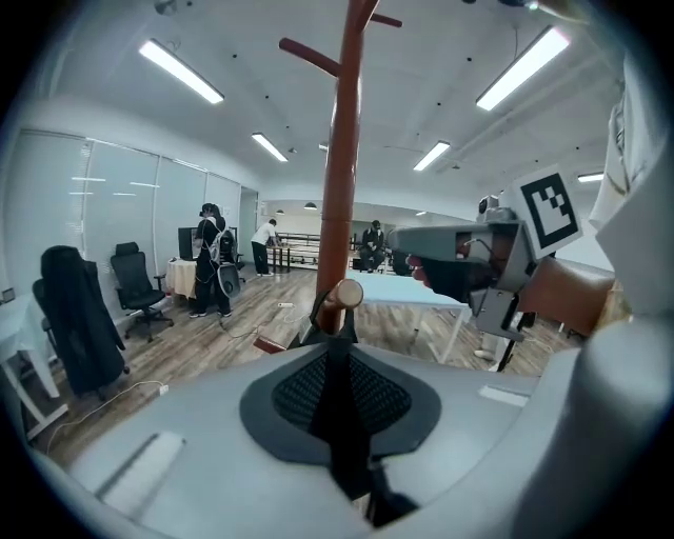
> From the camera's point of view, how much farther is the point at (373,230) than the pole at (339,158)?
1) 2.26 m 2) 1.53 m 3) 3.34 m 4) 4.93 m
3)
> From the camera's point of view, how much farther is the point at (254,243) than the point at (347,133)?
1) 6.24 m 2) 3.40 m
2)
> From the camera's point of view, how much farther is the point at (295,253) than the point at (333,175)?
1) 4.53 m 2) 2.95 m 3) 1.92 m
1)
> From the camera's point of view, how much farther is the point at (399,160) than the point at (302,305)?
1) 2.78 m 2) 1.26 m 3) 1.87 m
2)
